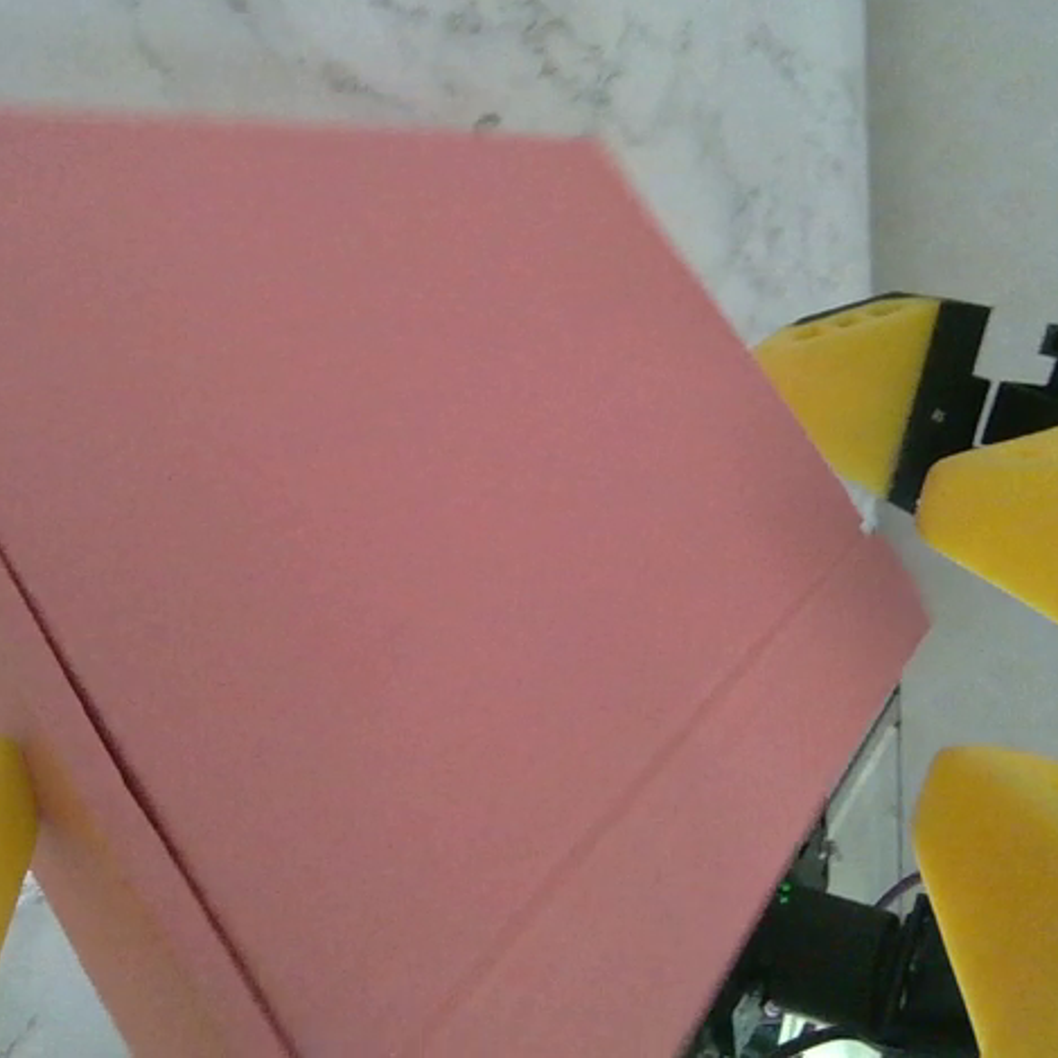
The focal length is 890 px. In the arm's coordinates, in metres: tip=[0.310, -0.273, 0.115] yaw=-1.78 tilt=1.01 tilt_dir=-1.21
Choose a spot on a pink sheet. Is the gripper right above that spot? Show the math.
Pink sheet: pixel (416, 601)
Spot straight below the gripper: (409, 770)
Offset right in the picture ≈ 0.011 m
Offset up in the picture ≈ 0.018 m
Picture right, in the arm's axes = (cos(yaw), sin(yaw)) = (cos(-1.78), sin(-1.78)) = (-0.208, -0.978)
Picture up, in the arm's axes = (-sin(yaw), cos(yaw)) = (0.978, -0.208)
Move = offset right · picture right + offset up · picture up = 0.011 · (-0.208, -0.978) + 0.018 · (0.978, -0.208) = (0.015, -0.015) m
Goal = tip + move = (0.310, -0.273) + (0.015, -0.015) = (0.325, -0.288) m
Distance to move = √(0.015² + (-0.015)²) = 0.021 m
Lined up (within 0.02 m)? 0.021 ≥ 0.02, so no
